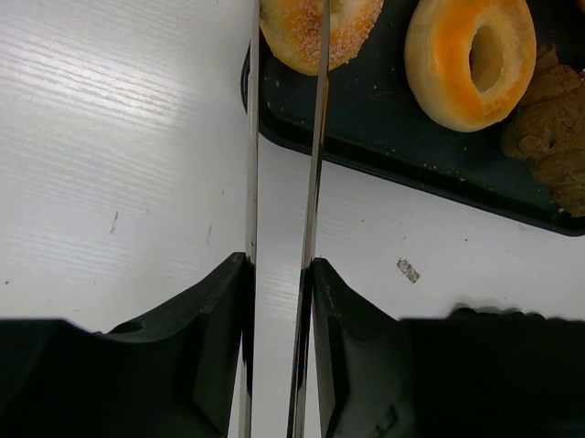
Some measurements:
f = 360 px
Work out how far the spot at pixel x=239, y=179 is from the camera's viewpoint. Answer: 25.4 cm
Using depth, how far is the spot at pixel x=198, y=76 from the spot at pixel x=239, y=179? Answer: 7.1 cm
Find the difference in distance from the camera, the spot at pixel x=508, y=266 versus the spot at pixel x=243, y=64. Answer: 11.2 cm
In the actual world, the spot at pixel x=232, y=172 is how far from the spot at pixel x=508, y=266? Answer: 27.4 cm
I'd like the distance from the camera to the spot at pixel x=232, y=172. Answer: 25.1 cm
Could you estimate how far the spot at pixel x=34, y=258 is from the camera? Answer: 24.1 cm
Distance of the spot at pixel x=250, y=56 relative to the spot at pixel x=34, y=258? Answer: 19.8 cm
